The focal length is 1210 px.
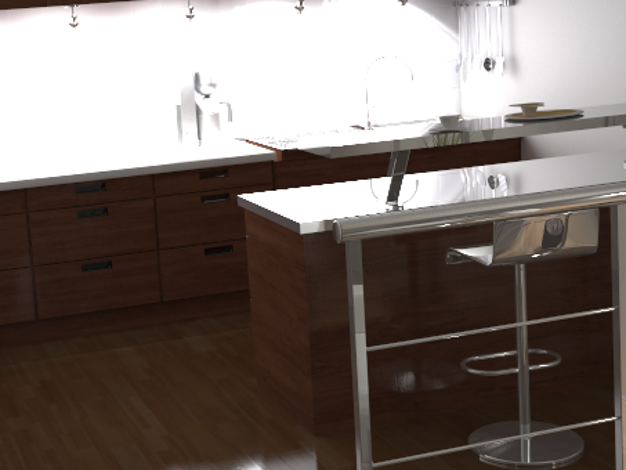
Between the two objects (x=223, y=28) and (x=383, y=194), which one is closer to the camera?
(x=383, y=194)

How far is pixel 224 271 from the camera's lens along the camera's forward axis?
236 inches

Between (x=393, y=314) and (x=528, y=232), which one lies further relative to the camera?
(x=393, y=314)

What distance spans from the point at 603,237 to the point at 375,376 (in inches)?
41.6

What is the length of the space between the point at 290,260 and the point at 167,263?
5.19 ft

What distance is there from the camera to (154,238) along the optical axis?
5836mm

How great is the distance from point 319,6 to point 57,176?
1.90m

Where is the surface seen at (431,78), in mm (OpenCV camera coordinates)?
(676, -902, 6964)

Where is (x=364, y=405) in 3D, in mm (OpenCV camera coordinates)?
(122, 417, 3037)

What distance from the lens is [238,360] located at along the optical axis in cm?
535

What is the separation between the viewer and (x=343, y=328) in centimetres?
440

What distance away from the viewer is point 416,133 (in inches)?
169

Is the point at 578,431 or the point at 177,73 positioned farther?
the point at 177,73

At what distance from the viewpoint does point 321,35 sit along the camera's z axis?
21.8 feet

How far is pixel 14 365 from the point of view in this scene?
541cm

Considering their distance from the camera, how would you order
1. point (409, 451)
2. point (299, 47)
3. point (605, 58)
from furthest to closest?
point (299, 47) → point (605, 58) → point (409, 451)

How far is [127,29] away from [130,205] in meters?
1.05

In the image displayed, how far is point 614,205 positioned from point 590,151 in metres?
2.81

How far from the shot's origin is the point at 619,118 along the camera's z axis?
4490 mm

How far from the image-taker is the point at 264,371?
488cm

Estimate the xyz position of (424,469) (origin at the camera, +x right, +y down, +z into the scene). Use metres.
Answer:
(0.36, 0.77, 4.12)

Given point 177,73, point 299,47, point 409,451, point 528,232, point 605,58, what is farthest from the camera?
point 299,47

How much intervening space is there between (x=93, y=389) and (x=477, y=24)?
3.03 meters
